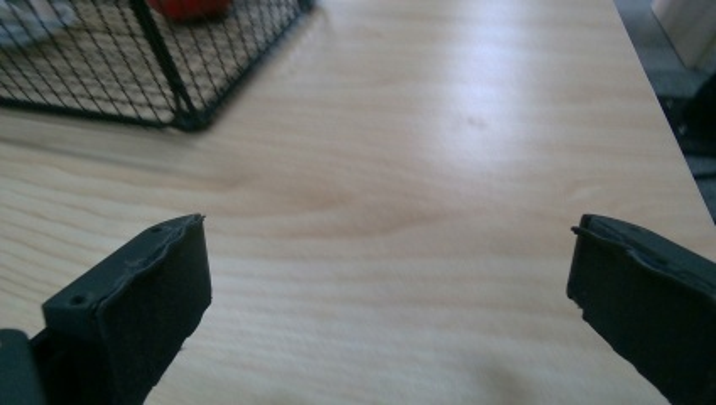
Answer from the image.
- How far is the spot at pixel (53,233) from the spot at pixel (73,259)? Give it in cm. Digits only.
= 2.2
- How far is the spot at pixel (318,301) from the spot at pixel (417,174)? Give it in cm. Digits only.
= 7.7
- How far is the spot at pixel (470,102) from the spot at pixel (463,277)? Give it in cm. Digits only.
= 11.6
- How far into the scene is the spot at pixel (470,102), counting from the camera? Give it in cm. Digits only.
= 21.2
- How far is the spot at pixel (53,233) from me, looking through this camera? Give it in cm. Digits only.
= 16.6
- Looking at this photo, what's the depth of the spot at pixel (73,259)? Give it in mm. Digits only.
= 156
